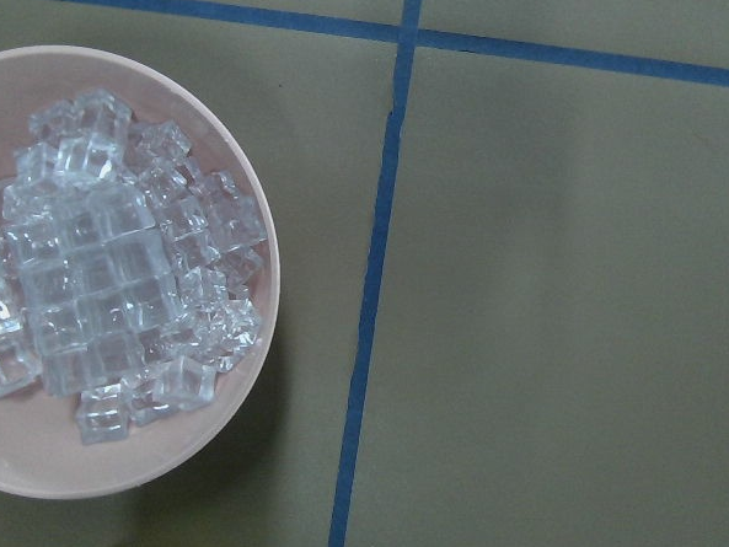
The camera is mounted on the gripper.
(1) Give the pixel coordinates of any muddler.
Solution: I can't see the muddler here.
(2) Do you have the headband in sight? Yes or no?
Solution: No
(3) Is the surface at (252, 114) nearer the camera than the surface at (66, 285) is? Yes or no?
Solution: No
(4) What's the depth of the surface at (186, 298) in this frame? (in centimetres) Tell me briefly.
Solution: The surface at (186, 298) sits about 29.7 centimeters away.
